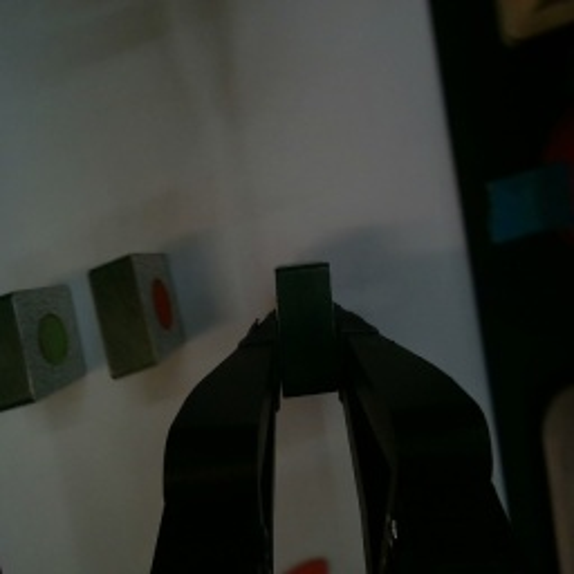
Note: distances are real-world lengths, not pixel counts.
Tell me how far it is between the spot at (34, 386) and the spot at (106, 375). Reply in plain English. Best guess: 3.7 cm.
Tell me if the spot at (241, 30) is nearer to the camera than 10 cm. No.
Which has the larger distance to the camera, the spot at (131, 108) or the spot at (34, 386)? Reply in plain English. The spot at (131, 108) lies farther out.
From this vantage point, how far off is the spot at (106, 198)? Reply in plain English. I'd say 18.0 cm.
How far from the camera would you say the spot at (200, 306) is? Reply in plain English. I'd say 18.0 cm.
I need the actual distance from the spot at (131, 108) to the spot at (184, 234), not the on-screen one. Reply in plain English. 5.5 cm or so.
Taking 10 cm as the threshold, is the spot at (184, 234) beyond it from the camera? Yes.
